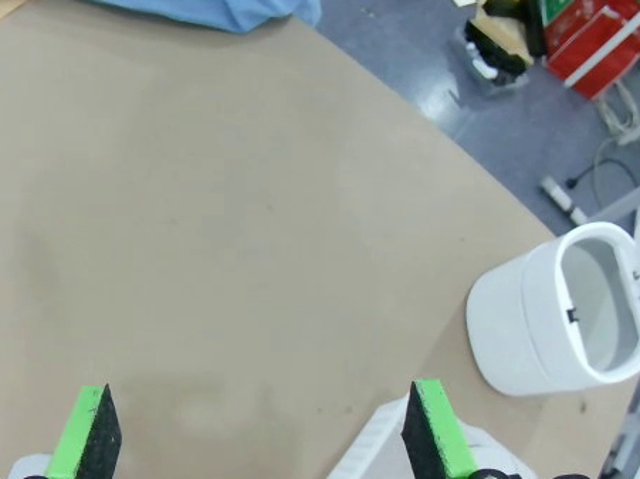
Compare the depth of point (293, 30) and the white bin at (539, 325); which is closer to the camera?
The white bin at (539, 325)
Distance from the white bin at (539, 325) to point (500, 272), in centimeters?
About 8.6 centimeters
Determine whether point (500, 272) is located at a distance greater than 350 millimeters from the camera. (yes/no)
Yes
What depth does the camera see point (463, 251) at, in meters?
About 0.515 meters
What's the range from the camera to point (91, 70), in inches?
About 18.2 inches
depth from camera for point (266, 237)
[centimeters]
About 45.8 centimeters
